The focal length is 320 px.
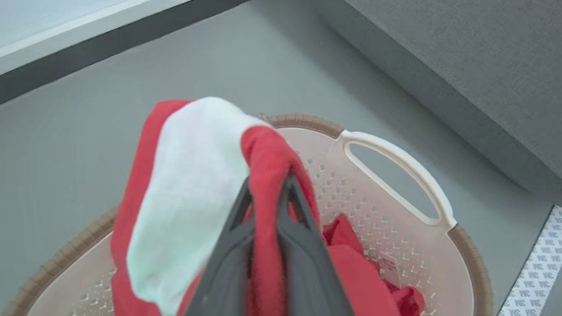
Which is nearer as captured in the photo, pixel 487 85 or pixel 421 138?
pixel 487 85

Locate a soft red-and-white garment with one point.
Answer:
(187,186)

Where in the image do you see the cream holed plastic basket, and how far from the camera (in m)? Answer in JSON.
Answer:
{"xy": [476, 297], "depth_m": 0.210}

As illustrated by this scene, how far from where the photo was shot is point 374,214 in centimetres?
26.6

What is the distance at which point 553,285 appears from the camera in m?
0.386

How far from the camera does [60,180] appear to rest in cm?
33.6

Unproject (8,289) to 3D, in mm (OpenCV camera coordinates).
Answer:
(-256, 123, 267)

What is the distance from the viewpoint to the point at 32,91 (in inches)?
15.26

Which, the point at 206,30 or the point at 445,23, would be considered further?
the point at 206,30

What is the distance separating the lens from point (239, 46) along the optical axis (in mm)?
505

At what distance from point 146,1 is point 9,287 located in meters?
0.370

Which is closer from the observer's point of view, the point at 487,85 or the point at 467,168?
the point at 487,85

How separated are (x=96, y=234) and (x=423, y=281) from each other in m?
0.241

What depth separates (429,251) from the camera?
240 mm

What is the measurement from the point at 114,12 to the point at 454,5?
39.2 centimetres

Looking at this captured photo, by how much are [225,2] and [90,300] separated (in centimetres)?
47.6

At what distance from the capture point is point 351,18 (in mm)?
420

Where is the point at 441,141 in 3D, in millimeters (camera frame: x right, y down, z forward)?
(233, -23, 467)

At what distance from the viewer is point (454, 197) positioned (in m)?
0.425

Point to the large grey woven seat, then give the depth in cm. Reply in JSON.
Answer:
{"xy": [496, 27], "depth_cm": 31.1}
